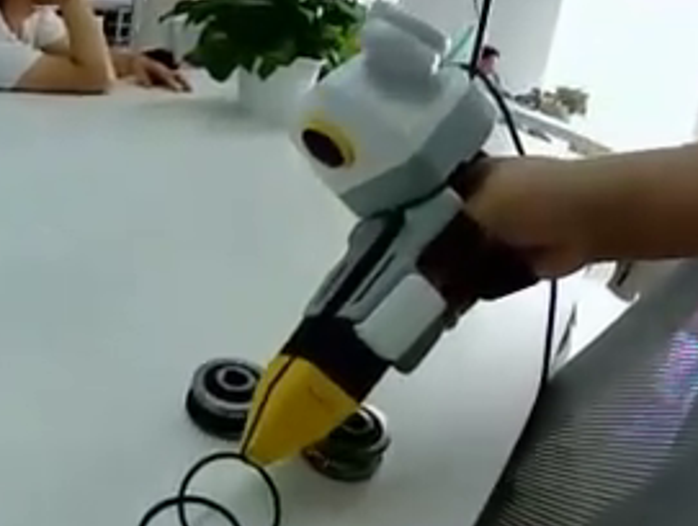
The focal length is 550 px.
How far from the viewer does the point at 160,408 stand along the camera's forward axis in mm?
254

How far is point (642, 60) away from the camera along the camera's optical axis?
4.717m

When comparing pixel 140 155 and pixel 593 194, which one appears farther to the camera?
pixel 140 155

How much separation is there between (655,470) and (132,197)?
19.01 inches

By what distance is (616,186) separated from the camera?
0.783 ft

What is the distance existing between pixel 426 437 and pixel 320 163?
0.155 meters

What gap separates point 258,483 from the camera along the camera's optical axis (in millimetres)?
227

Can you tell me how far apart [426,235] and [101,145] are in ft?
1.875

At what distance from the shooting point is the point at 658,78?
4686 millimetres

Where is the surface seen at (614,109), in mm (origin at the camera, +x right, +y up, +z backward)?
(2711, 1604, -4930)

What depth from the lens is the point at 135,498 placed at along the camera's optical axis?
19.9cm

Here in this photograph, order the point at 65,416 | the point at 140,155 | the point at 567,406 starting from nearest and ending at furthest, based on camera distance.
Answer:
1. the point at 65,416
2. the point at 567,406
3. the point at 140,155

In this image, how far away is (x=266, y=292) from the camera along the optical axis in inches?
15.24

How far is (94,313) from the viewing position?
0.313 metres

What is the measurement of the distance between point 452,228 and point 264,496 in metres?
0.139

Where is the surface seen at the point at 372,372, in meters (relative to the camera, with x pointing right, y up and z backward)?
(0.009, -0.042, -0.206)

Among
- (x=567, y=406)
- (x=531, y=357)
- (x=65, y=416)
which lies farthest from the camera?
(x=531, y=357)

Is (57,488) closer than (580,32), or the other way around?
(57,488)

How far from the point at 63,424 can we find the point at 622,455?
0.912 ft

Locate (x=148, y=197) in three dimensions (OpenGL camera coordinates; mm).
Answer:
(-196, 68, -509)

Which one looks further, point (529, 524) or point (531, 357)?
point (531, 357)

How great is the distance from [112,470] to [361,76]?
19.9 cm

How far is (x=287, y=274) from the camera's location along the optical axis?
0.421 meters
